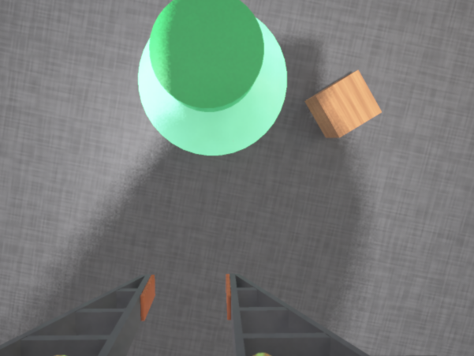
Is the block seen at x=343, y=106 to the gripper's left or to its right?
right

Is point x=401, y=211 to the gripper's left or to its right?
right

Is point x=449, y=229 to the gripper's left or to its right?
right

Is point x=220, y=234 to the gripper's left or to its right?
right

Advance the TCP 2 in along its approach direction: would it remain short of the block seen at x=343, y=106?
yes

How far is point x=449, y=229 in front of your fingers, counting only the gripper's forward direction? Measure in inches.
5.6

